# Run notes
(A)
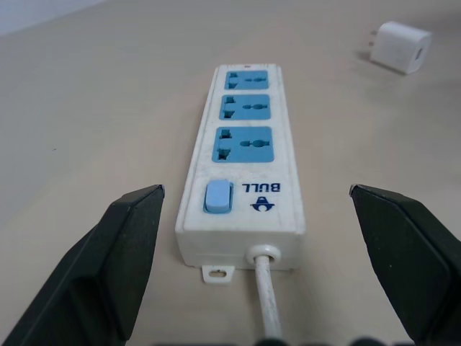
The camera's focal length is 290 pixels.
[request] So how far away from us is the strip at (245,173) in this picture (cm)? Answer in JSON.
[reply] {"result_cm": 14.2}
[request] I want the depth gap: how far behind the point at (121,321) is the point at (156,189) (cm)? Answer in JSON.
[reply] {"result_cm": 3.0}
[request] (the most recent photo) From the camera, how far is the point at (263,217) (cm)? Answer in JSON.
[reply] {"result_cm": 12.1}
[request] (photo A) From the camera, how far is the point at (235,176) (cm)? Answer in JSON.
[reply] {"result_cm": 14.0}
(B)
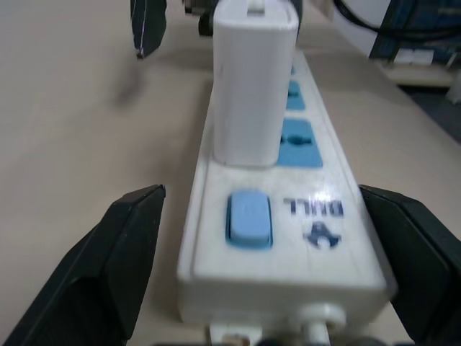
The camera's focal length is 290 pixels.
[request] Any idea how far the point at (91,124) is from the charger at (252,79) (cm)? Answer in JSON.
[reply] {"result_cm": 12.8}
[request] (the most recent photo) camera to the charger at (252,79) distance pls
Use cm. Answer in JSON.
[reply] {"result_cm": 8.4}
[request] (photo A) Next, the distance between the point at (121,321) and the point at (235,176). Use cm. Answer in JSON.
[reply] {"result_cm": 8.6}
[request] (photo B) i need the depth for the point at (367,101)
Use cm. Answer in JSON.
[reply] {"result_cm": 22.3}
